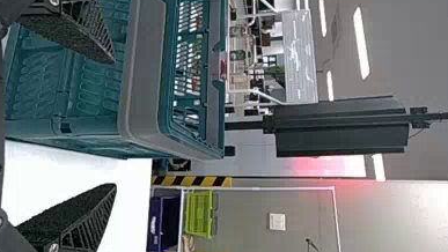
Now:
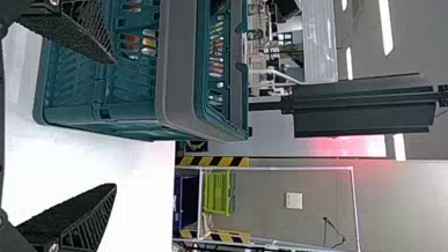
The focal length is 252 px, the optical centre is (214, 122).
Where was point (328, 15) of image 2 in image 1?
[307, 40]
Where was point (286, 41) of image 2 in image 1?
[270, 63]
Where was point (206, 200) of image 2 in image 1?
[187, 222]
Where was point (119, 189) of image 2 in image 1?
hidden
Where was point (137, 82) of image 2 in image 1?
[102, 96]
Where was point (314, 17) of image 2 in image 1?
[294, 41]
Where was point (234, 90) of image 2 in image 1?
[211, 108]
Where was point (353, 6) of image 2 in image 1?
[332, 33]
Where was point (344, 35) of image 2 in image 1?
[325, 59]
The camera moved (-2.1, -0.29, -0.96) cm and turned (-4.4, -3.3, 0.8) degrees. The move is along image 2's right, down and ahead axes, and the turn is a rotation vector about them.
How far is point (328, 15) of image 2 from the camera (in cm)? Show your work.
In image 1: (307, 40)
Lens distortion: small
Without the rotation = (307, 40) rotated by (4.4, 3.3, -0.8) degrees = (326, 14)
Parallax in x = 326 - 328 = -2 px, too small to triangulate
Depth ≈ 165.0 cm
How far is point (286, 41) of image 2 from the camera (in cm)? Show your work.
In image 1: (270, 63)
Lens distortion: small
Without the rotation = (270, 63) rotated by (4.4, 3.3, -0.8) degrees = (286, 40)
Parallax in y = 40 - 41 = -1 px, too small to triangulate
Depth ≈ 530.7 cm
